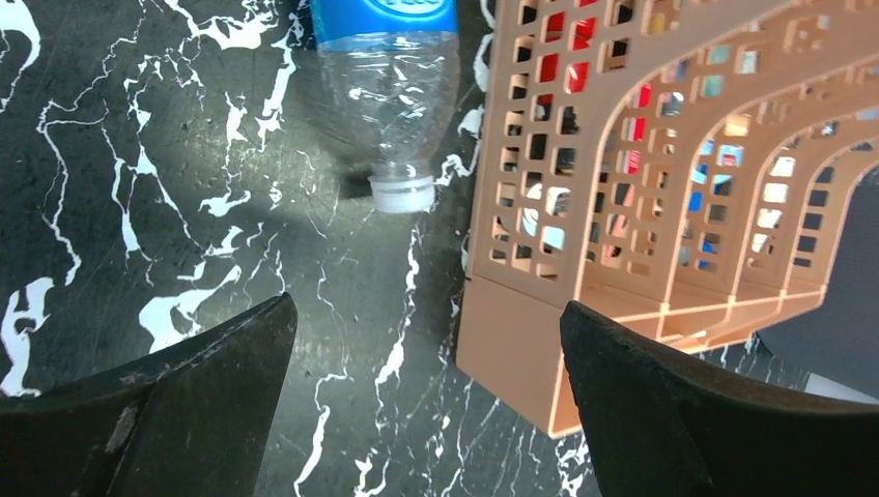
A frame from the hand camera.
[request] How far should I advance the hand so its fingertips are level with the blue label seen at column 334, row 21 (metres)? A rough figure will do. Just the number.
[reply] 0.11
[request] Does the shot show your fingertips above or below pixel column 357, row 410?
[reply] above
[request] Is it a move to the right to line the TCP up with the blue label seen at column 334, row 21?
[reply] no
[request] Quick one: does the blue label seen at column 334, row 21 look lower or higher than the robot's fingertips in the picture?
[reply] higher
